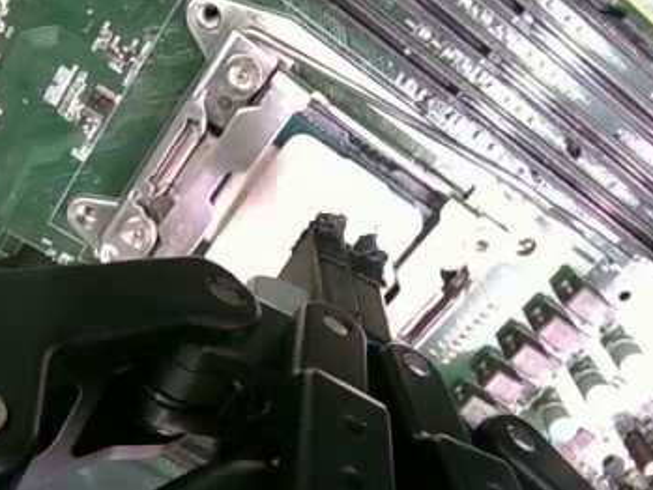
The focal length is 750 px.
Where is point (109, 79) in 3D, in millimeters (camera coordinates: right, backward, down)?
(-49, -168, -37)

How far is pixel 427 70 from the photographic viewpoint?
0.169 m

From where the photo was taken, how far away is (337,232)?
0.162 m

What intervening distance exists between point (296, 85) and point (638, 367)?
117 millimetres

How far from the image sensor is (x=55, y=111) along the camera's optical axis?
17.0 cm

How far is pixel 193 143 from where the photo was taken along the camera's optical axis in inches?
6.65

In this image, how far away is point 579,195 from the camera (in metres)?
0.182

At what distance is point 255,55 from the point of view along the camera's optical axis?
0.162 m

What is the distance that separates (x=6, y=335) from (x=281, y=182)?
9.8 cm

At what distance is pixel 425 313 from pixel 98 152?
0.294 feet

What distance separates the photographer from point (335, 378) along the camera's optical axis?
100mm

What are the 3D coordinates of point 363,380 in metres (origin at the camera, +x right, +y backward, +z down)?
(0.005, -0.108, 0.020)

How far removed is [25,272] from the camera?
0.091 meters

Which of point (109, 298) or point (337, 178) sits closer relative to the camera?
point (109, 298)

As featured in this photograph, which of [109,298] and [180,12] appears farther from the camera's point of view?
[180,12]

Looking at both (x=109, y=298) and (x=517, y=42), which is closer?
(x=109, y=298)

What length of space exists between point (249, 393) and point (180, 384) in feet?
0.035
